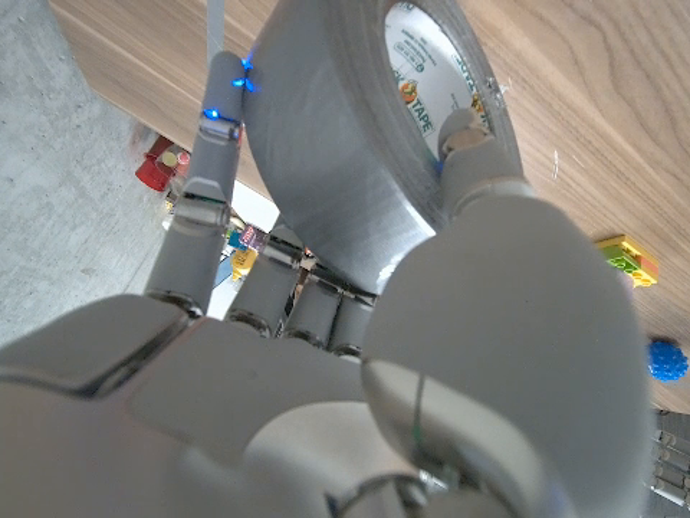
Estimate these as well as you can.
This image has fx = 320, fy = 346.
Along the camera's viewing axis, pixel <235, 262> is 133 centimeters out.
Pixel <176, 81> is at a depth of 47 centimeters.
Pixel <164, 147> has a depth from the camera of 86 centimeters.
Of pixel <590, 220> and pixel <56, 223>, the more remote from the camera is pixel <56, 223>.
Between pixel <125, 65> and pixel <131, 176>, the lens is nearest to pixel <125, 65>.
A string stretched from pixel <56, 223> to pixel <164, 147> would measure 29 centimeters.
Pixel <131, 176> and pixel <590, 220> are 107 centimeters apart.
